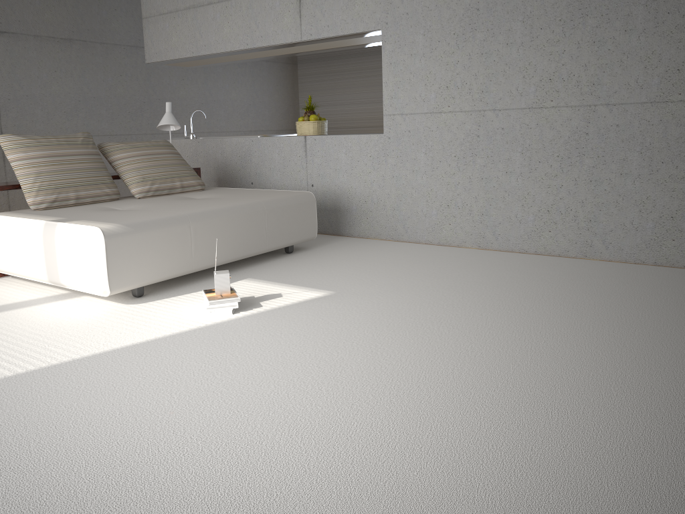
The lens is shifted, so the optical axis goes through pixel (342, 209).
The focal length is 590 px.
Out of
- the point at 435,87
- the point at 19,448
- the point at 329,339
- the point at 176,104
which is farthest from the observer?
the point at 176,104

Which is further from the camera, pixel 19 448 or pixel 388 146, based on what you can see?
pixel 388 146

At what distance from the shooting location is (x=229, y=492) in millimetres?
1772

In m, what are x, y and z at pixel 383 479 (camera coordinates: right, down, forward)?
(0.13, 0.83, 1.81)

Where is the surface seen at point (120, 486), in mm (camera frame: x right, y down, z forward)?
(-684, 852, 1818)

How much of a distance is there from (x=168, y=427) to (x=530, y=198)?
140 inches

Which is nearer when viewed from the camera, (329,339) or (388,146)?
(329,339)

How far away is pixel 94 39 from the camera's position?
7781mm

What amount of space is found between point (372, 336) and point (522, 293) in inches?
47.9

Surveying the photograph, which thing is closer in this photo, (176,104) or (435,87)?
(435,87)

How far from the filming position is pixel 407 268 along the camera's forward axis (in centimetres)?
451

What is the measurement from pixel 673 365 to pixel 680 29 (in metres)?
2.59

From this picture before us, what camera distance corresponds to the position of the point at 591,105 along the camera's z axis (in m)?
4.48

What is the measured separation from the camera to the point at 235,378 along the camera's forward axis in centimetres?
259

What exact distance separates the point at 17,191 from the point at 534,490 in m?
7.02

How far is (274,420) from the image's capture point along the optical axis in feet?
7.23

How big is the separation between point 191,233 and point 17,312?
46.2 inches

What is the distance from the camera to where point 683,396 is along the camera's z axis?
229 centimetres

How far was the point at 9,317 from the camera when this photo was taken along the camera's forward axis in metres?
3.59

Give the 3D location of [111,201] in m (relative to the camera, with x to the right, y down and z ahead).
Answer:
(-1.97, -0.07, 5.05)

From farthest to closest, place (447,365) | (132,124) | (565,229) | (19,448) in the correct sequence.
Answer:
(132,124), (565,229), (447,365), (19,448)

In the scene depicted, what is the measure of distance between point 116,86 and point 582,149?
6190 millimetres

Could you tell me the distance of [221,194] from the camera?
17.6 feet
